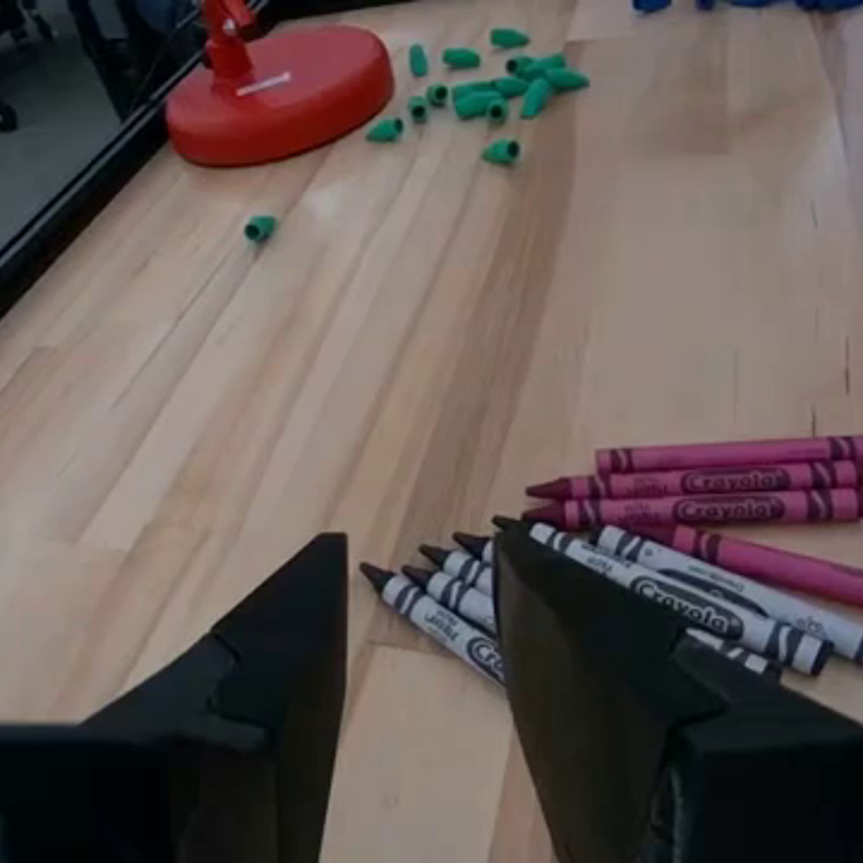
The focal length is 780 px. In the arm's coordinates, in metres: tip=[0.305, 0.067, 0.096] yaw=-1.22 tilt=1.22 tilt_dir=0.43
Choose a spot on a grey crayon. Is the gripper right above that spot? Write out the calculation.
Grey crayon: at (459, 636)
Where the gripper would land: (509, 854)
Error right in the picture ≈ -0.005 m
Error up in the picture ≈ 0.053 m
Picture right, in the arm's axes = (cos(yaw), sin(yaw)) = (cos(-1.22), sin(-1.22)) = (0.344, -0.939)
Picture up, in the arm's axes = (-sin(yaw), cos(yaw)) = (0.939, 0.344)
Move = error right × picture right + error up × picture up = -0.005 × (0.344, -0.939) + 0.053 × (0.939, 0.344) = (0.048, 0.023) m
Target = tip + move = (0.305, 0.067) + (0.048, 0.023) = (0.353, 0.090) m
Distance to move = √(0.048² + 0.023²) = 0.053 m
Lined up (within 0.02 m)? 0.053 ≥ 0.02, so no
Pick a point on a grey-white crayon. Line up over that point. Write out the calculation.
Grey-white crayon: at (857, 643)
Where the gripper would land: (509, 854)
Error right in the picture ≈ 0.089 m
Error up in the picture ≈ 0.037 m
Picture right, in the arm's axes = (cos(yaw), sin(yaw)) = (cos(-1.22), sin(-1.22)) = (0.344, -0.939)
Picture up, in the arm's axes = (-sin(yaw), cos(yaw)) = (0.939, 0.344)
Move = error right × picture right + error up × picture up = 0.089 × (0.344, -0.939) + 0.037 × (0.939, 0.344) = (0.065, -0.071) m
Target = tip + move = (0.305, 0.067) + (0.065, -0.071) = (0.370, -0.004) m
Distance to move = √(0.065² + (-0.071)²) = 0.096 m
Already lined up (within 0.02 m)? 0.096 ≥ 0.02, so no
